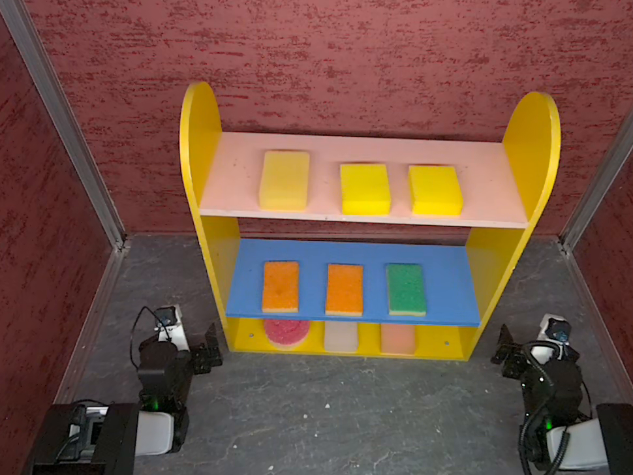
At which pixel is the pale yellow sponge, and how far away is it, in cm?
(283, 187), 69.9 cm
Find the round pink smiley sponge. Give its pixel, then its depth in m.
(282, 331), 0.997 m
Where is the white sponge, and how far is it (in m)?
(342, 338), 1.001 m
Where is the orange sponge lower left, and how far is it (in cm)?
(343, 296), 91.4 cm
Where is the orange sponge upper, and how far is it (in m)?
(280, 280), 0.942 m
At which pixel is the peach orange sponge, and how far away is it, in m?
(396, 339), 1.000 m
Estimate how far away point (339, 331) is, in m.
1.01
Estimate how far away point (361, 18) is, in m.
0.85
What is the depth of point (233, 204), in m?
0.70
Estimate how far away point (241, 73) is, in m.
0.93
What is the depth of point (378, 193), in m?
0.69
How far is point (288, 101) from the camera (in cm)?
97.1
